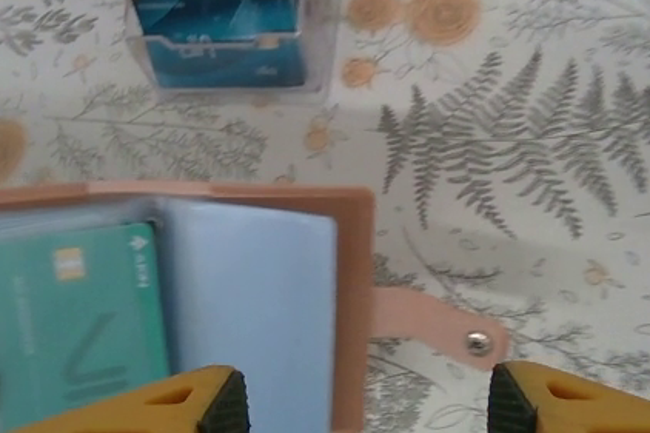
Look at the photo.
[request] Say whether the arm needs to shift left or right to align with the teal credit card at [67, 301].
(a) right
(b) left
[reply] b
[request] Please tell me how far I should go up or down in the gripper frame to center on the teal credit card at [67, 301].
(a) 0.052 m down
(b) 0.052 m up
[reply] a
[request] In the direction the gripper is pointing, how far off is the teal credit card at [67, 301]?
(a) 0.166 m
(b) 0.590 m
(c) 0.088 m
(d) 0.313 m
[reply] c
